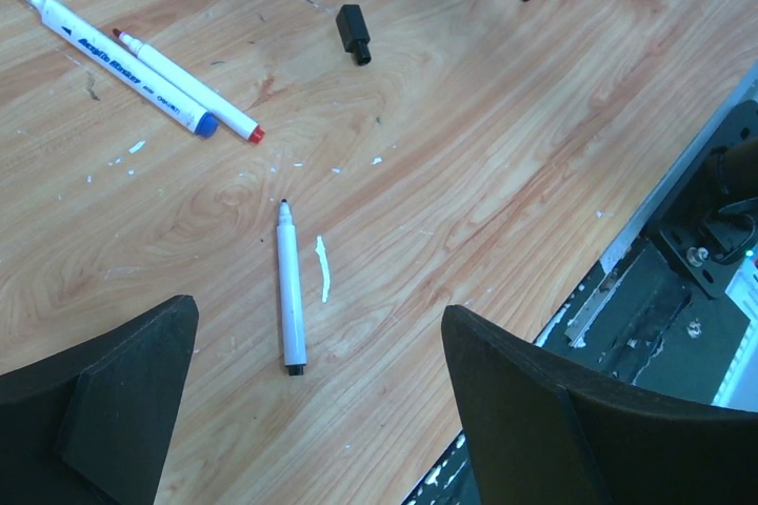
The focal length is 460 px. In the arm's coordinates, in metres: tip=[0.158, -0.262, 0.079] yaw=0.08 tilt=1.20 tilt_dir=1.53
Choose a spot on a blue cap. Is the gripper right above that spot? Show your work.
Blue cap: at (207, 125)
Where the gripper would land: (272, 339)
Gap right in the picture ≈ -0.040 m
Gap up in the picture ≈ 0.099 m
Picture right, in the arm's axes = (cos(yaw), sin(yaw)) = (cos(0.08), sin(0.08)) = (0.997, 0.080)
Picture up, in the arm's axes = (-sin(yaw), cos(yaw)) = (-0.080, 0.997)
Move = gap right · picture right + gap up · picture up = -0.040 · (0.997, 0.080) + 0.099 · (-0.080, 0.997) = (-0.048, 0.096) m
New position = tip + move = (0.158, -0.262) + (-0.048, 0.096) = (0.110, -0.166) m
Distance to move = √((-0.048)² + 0.096²) = 0.107 m
Lined up (within 0.02 m)? 0.107 ≥ 0.02, so no
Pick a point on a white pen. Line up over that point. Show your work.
White pen: at (287, 257)
Where the gripper would land: (272, 339)
Gap right in the picture ≈ 0.004 m
Gap up in the picture ≈ 0.038 m
Picture right, in the arm's axes = (cos(yaw), sin(yaw)) = (cos(0.08), sin(0.08)) = (0.997, 0.080)
Picture up, in the arm's axes = (-sin(yaw), cos(yaw)) = (-0.080, 0.997)
Move = gap right · picture right + gap up · picture up = 0.004 · (0.997, 0.080) + 0.038 · (-0.080, 0.997) = (0.001, 0.038) m
New position = tip + move = (0.158, -0.262) + (0.001, 0.038) = (0.159, -0.224) m
Distance to move = √(0.001² + 0.038²) = 0.038 m
Lined up before moving (within 0.02 m)? 0.038 ≥ 0.02, so no
